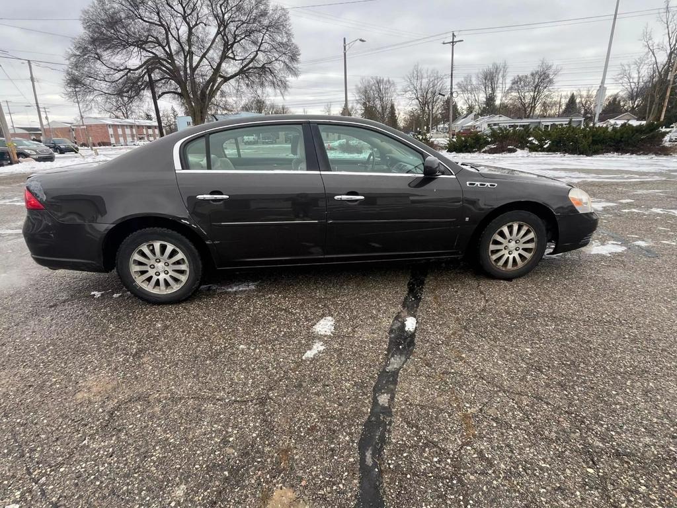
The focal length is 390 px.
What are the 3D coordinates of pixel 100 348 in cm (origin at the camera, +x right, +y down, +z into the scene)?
(-165, 66, 271)

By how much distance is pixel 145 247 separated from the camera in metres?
3.17

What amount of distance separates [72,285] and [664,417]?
4.70 meters

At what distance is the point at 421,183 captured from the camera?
3357 millimetres

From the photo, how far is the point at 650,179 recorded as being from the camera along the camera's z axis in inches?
423

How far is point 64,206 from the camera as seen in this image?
3076 millimetres

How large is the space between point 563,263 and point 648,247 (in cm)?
141

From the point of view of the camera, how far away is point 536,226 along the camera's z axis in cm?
359

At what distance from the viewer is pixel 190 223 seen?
313cm

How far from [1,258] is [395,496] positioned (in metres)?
5.38

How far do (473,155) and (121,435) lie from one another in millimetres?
23127

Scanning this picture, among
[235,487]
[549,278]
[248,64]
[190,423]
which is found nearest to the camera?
[235,487]

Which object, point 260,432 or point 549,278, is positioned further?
point 549,278

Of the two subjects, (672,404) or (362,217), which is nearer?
(672,404)

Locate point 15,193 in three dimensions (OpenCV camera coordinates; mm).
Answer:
(-8290, -1553, 10008)

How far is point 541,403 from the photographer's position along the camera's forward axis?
2115 millimetres

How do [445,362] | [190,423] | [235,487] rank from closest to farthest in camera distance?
[235,487]
[190,423]
[445,362]

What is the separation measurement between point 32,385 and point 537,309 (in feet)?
11.7

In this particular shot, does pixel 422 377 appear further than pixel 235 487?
Yes

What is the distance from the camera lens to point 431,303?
3.31 metres

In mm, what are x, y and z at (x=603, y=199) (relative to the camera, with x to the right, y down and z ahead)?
(5354, -1103, 7883)

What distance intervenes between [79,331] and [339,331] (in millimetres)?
1968

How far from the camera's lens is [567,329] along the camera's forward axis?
2.84m
